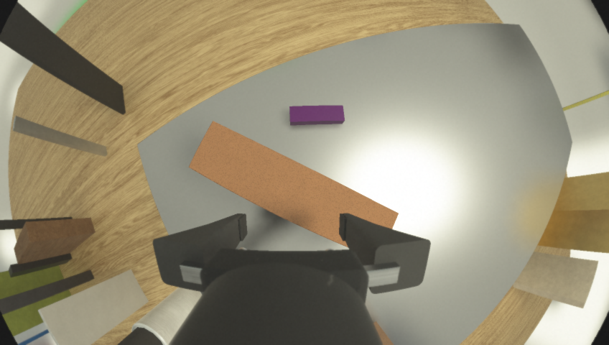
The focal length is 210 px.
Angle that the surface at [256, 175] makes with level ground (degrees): 0 deg
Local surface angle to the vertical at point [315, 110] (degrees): 90 deg
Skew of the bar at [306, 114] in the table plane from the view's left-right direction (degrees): 4 deg
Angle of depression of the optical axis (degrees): 83 deg
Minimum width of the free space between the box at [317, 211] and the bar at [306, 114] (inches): 2.3 inches
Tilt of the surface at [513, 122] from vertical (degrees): 90 deg
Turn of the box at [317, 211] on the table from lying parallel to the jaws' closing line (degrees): 26 deg
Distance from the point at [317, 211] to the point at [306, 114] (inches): 5.8 inches
